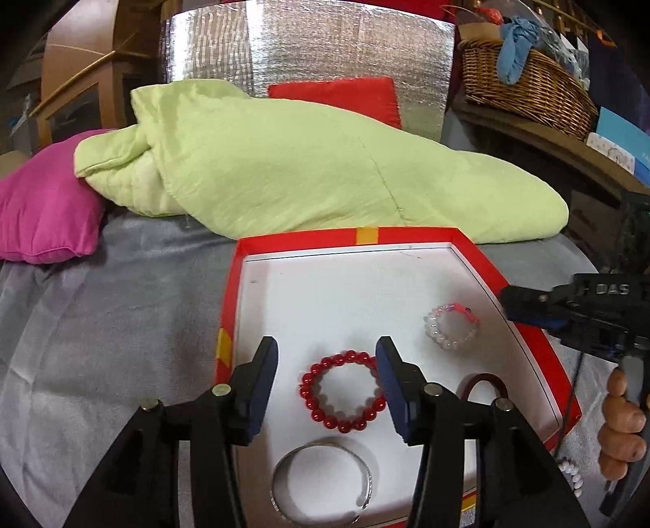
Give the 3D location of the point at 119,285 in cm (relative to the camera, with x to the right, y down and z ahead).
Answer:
(-26.6, 0.8, 24.3)

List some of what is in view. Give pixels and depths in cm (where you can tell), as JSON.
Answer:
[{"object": "silver bangle", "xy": [322, 485]}, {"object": "light green duvet", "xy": [308, 174], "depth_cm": 25.7}, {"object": "wicker basket", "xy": [524, 83]}, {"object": "magenta pillow", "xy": [44, 207]}, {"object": "small white bead bracelet", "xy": [571, 479]}, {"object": "red-rimmed white tray", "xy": [300, 240], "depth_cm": 26.2}]

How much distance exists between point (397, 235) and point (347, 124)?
149 millimetres

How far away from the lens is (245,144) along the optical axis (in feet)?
0.75

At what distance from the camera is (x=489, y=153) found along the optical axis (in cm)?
78.3

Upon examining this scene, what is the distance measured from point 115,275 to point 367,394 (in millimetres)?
345

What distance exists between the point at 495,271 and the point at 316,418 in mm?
226

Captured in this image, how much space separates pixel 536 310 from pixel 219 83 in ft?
1.69

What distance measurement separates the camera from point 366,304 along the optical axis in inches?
8.69

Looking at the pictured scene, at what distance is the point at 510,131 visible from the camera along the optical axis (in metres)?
0.49

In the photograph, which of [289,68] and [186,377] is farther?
[289,68]

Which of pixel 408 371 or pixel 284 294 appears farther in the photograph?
pixel 284 294

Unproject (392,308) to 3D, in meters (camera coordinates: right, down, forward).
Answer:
(0.061, 0.027, 0.217)

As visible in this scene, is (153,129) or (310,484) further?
(153,129)

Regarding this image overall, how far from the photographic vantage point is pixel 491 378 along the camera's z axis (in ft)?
0.51

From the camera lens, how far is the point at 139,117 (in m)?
0.22

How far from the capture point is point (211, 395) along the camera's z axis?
0.238 feet

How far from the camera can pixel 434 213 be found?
0.30m
